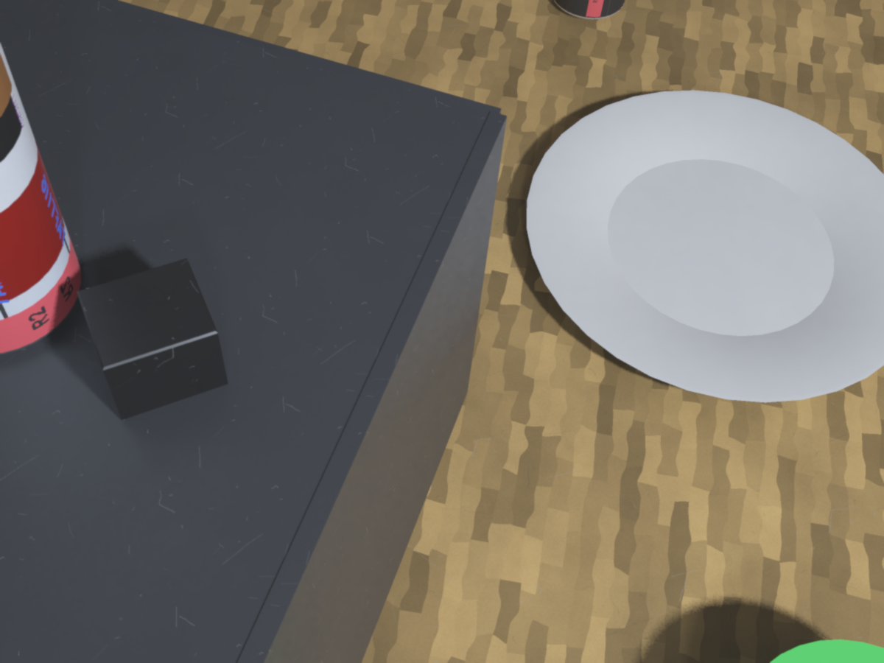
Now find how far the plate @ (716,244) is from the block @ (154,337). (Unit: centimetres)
Approximately 41.8 cm.
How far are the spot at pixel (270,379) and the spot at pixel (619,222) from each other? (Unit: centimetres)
Approximately 35.9 cm.
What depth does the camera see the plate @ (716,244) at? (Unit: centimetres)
Approximately 64.7 cm.
